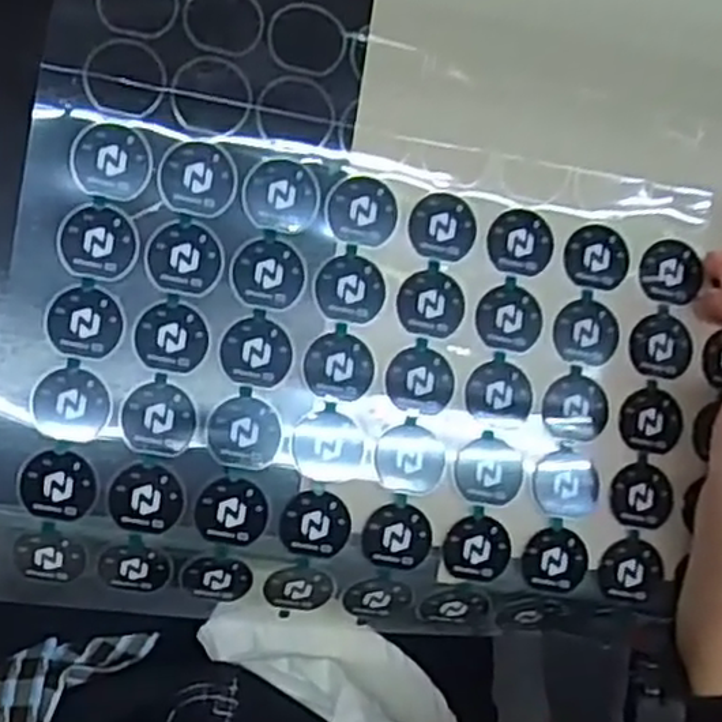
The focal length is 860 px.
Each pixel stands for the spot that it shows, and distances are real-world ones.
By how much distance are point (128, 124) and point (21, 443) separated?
111mm

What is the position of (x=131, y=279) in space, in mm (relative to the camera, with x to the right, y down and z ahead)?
(-77, -27, 286)

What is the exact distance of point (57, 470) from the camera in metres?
0.27

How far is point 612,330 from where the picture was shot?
32.7 centimetres

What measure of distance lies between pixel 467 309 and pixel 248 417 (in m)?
0.09

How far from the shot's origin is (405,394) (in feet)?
1.00

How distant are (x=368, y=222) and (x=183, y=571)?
0.449 ft

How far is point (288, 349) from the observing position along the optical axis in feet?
0.97

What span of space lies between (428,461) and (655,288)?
107mm

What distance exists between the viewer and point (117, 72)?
0.29m

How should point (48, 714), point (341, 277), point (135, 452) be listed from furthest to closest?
1. point (48, 714)
2. point (341, 277)
3. point (135, 452)

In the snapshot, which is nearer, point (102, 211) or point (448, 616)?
point (102, 211)

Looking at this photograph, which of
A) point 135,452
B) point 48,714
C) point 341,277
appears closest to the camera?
point 135,452

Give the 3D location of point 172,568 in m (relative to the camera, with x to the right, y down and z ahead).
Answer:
(-0.065, 0.071, 0.286)

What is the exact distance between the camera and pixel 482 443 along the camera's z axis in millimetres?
309

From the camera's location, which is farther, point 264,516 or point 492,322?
point 492,322

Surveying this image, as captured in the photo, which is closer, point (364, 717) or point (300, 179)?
point (300, 179)

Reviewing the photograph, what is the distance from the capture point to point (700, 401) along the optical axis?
333mm

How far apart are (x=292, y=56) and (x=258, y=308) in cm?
8.7

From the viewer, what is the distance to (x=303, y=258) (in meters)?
0.30

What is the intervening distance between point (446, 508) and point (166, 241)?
0.13m

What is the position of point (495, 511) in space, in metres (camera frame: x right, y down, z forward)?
(0.046, 0.053, 0.307)

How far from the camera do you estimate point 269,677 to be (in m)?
0.40
